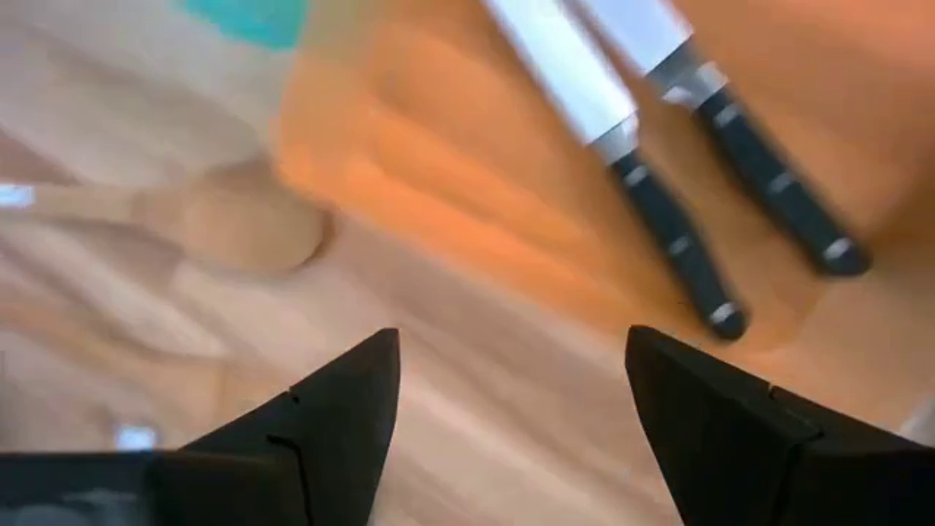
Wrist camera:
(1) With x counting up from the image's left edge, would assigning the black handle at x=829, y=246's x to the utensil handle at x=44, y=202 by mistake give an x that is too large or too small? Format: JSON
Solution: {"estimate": "too large"}
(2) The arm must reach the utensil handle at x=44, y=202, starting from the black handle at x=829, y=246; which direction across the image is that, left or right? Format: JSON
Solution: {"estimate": "left"}
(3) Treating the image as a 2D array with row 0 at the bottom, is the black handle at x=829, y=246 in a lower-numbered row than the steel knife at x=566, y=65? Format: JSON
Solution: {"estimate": "yes"}
